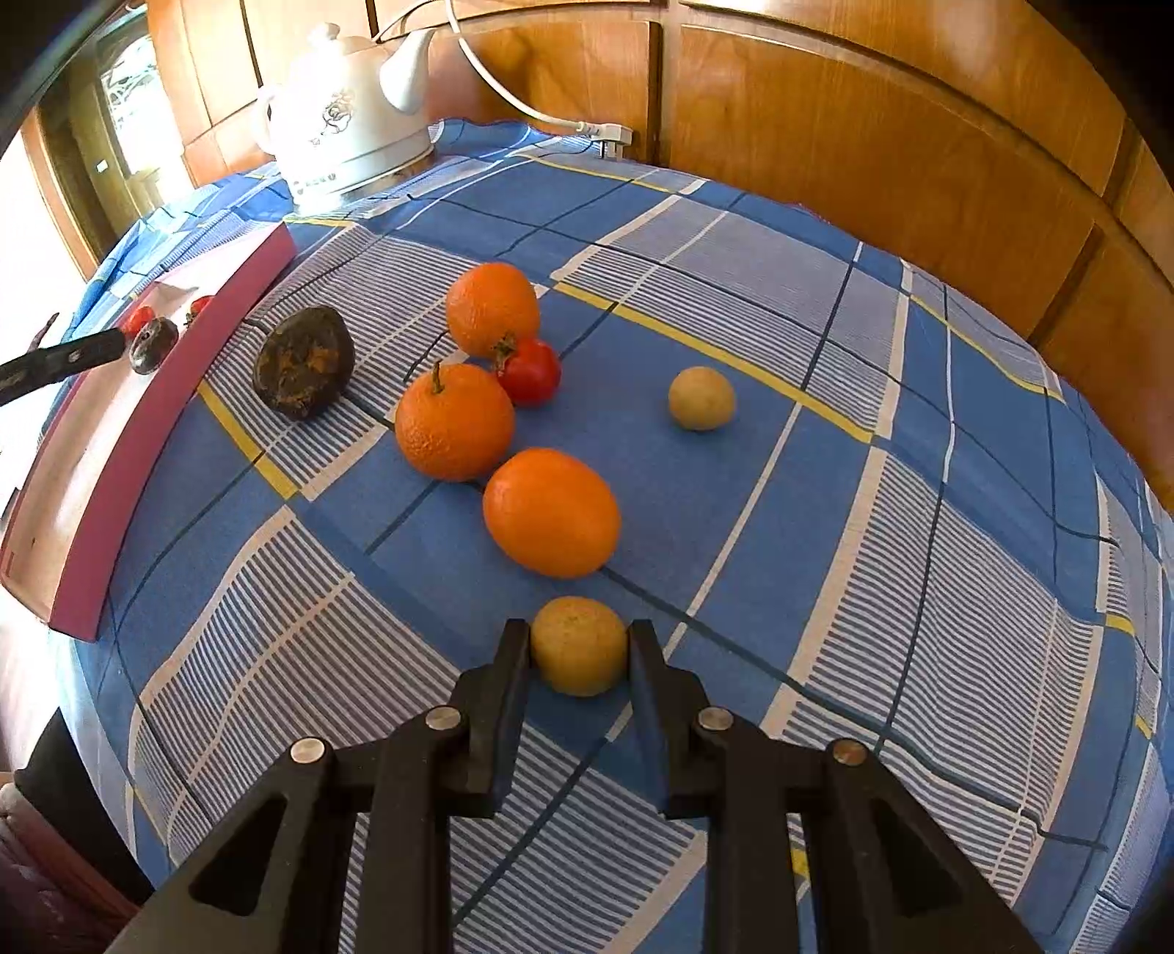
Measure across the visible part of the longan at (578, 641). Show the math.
Actual span ≈ 2.7 cm
Edge pixels: (578, 596), (578, 697)
Span in pixels = 697 - 596 = 101 px
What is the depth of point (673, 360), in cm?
18.0
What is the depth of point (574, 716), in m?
0.12
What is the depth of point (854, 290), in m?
0.21
